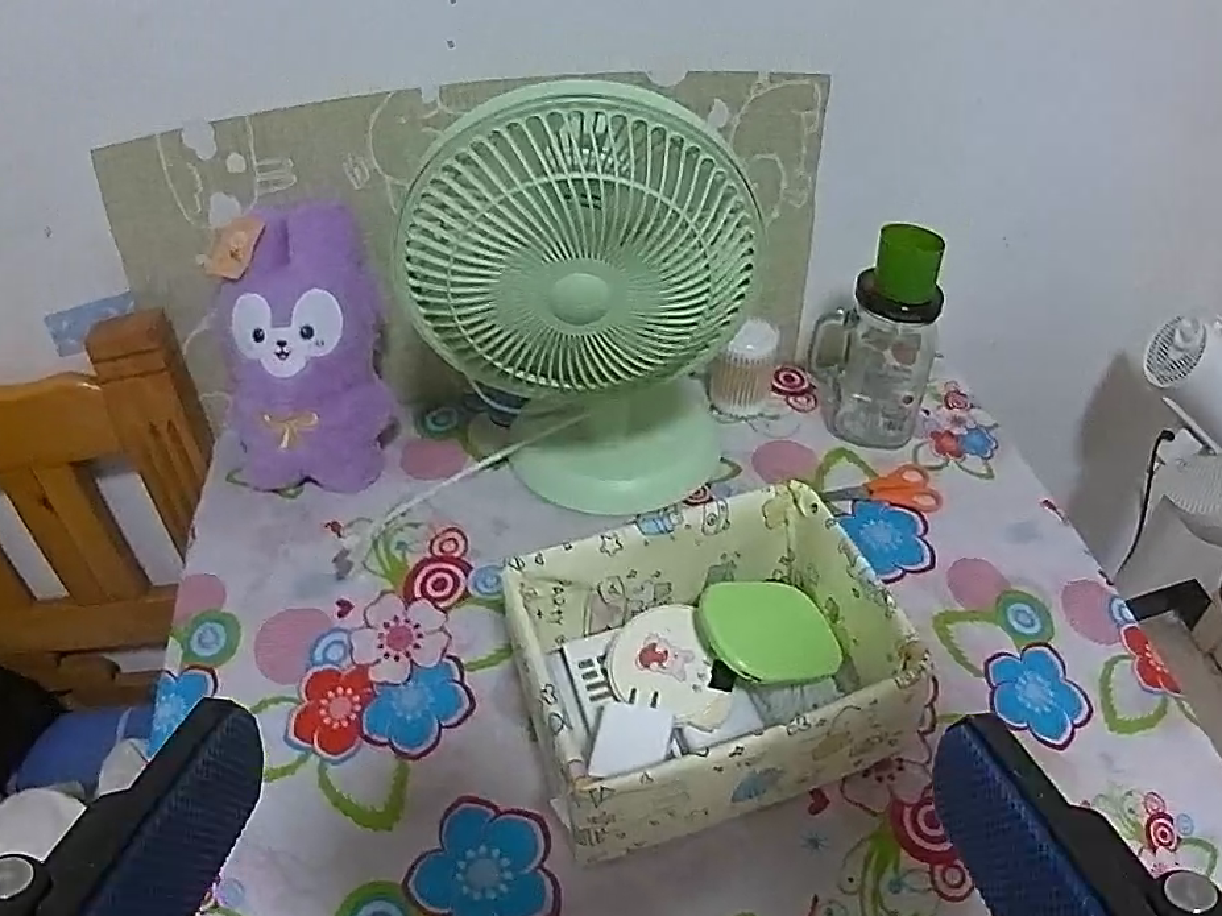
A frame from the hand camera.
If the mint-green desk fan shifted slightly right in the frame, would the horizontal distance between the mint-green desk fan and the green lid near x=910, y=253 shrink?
yes

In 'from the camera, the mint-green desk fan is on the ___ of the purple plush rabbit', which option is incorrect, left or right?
left

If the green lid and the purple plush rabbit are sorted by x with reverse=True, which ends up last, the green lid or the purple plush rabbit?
the purple plush rabbit

